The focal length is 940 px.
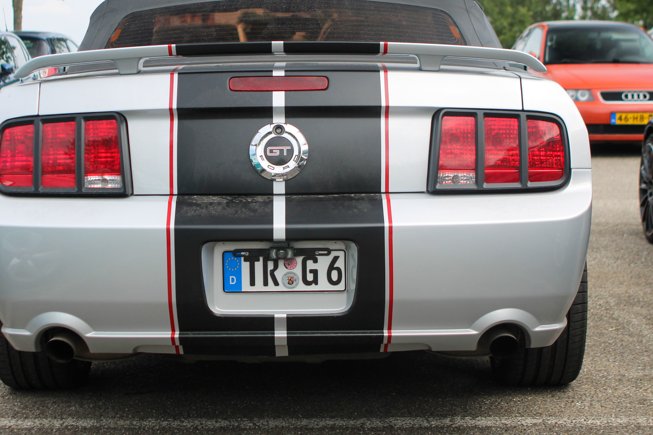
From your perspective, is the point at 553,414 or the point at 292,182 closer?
the point at 292,182

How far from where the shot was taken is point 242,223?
268 cm

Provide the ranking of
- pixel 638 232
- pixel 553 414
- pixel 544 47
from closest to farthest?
pixel 553 414 → pixel 638 232 → pixel 544 47

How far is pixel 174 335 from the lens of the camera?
2.76m

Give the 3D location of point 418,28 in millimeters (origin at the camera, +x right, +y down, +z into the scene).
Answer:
(354, -726, 3620)

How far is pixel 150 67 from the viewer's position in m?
2.86

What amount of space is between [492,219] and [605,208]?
18.1ft

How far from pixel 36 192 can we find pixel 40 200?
3 cm

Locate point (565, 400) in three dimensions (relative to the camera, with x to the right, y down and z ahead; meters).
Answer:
(0.84, 0.65, 3.39)

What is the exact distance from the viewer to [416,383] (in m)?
3.59

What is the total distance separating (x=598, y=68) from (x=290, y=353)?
1006 cm

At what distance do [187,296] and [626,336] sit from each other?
233cm

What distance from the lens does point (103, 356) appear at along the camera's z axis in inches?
114

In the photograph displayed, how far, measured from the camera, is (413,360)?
388 cm

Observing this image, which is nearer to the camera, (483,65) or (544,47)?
(483,65)

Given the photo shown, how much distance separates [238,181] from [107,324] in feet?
1.90

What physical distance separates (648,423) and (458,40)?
1518 millimetres

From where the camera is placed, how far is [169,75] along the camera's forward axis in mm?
2803

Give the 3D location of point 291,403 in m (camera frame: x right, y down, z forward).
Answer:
(-0.12, 0.66, 3.35)

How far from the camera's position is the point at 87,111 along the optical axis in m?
2.78

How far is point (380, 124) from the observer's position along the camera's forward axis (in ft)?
9.07

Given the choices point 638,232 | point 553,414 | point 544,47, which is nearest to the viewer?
point 553,414
